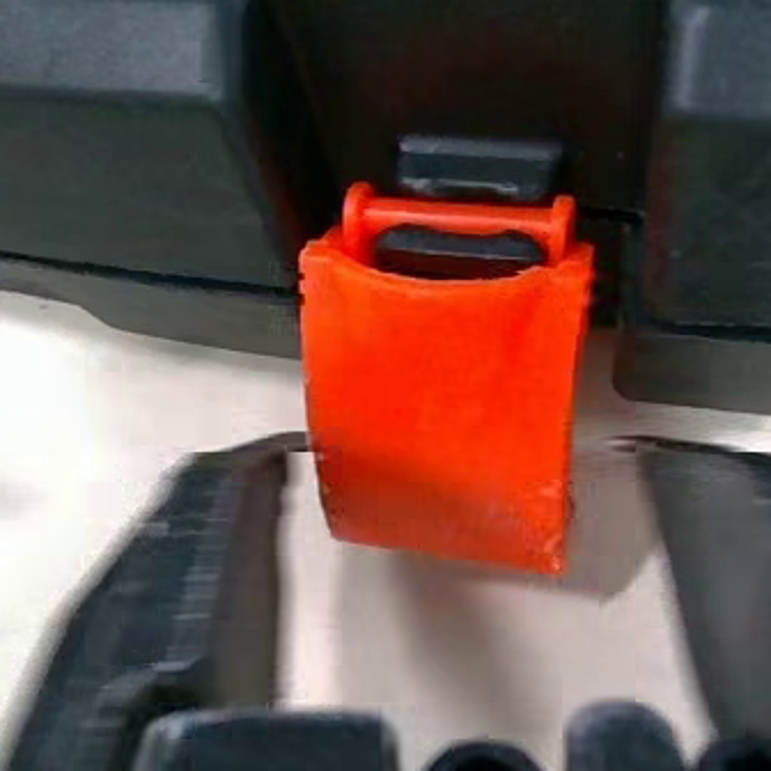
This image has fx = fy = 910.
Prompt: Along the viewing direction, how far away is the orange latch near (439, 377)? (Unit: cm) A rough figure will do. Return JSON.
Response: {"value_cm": 9}

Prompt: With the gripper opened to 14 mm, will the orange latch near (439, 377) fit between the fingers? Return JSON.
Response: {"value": false}

